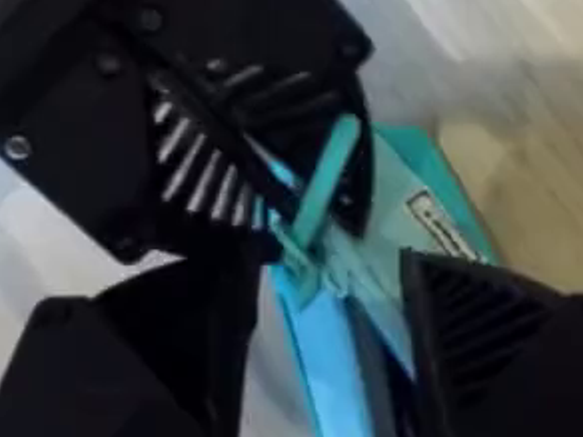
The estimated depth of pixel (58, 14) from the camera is fifteen centimetres.
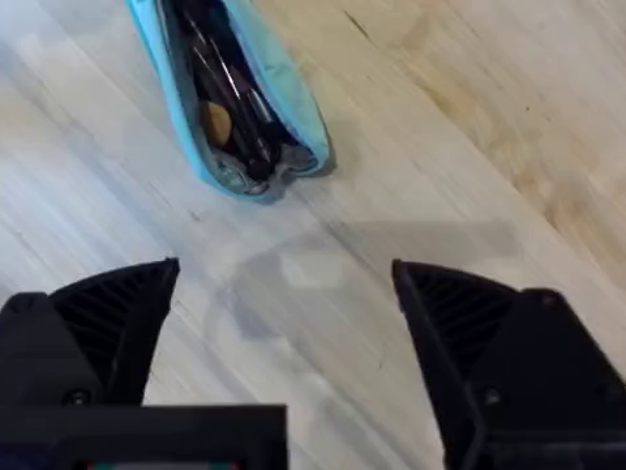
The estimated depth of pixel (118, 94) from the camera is forty centimetres.
